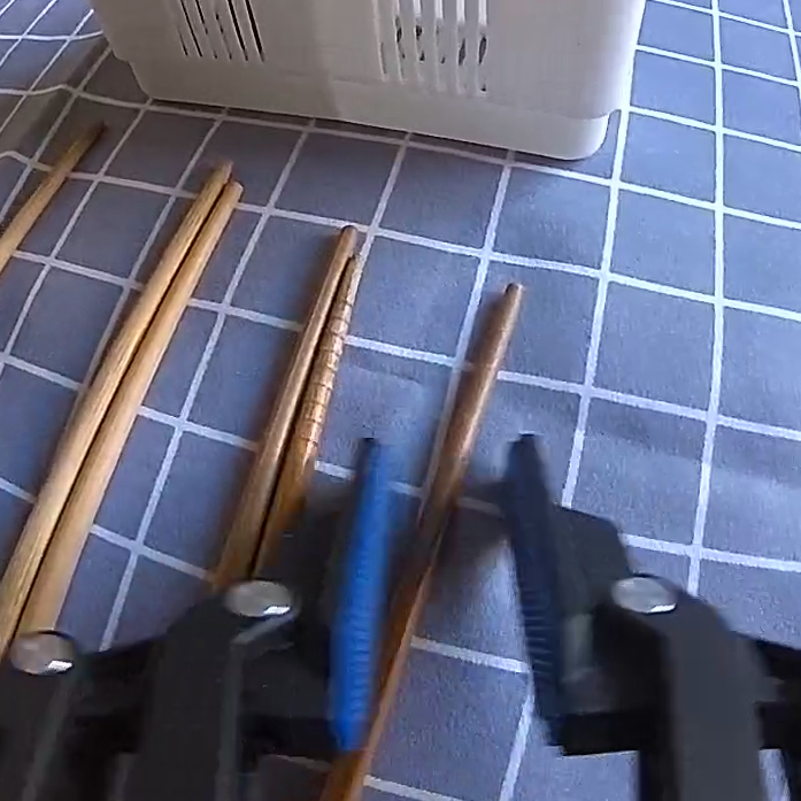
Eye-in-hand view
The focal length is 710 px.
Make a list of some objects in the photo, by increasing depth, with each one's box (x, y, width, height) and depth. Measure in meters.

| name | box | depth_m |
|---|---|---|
| wooden chopstick | [17, 180, 224, 453] | 0.115 |
| wooden chopstick | [209, 226, 150, 362] | 0.124 |
| wooden chopstick | [254, 255, 109, 312] | 0.131 |

